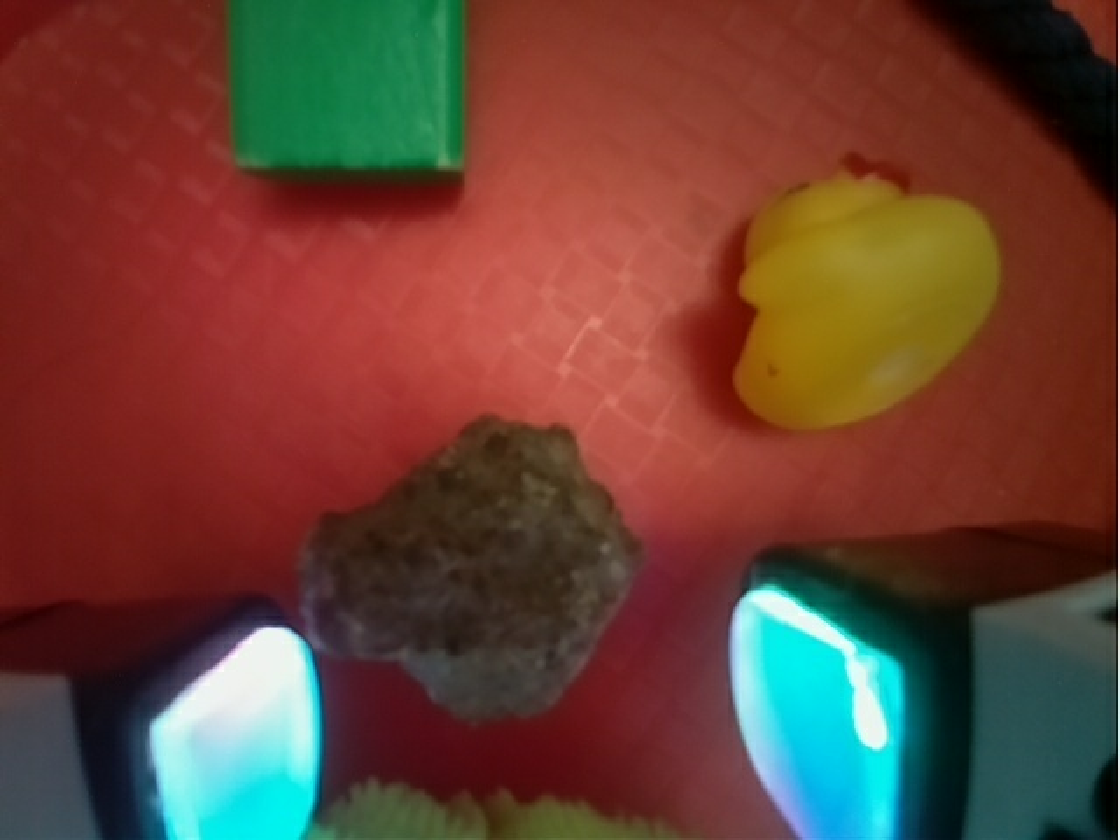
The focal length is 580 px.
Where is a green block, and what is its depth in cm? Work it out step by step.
Position in the image: (349, 83)
Edges: (230, 88), (464, 88)
Span in pixels = 464 − 230 = 234 px
True span ≈ 2.8 cm
Distance = focal length × true span / span in pixels = 580 × 2.8 / 234 = 6.9 cm
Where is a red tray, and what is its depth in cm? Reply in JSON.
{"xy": [210, 349], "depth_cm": 8.0}
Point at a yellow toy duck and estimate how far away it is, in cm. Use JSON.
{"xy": [867, 314], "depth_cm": 6.2}
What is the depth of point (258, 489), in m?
0.08
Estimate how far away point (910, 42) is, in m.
0.08
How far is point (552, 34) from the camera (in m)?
0.08
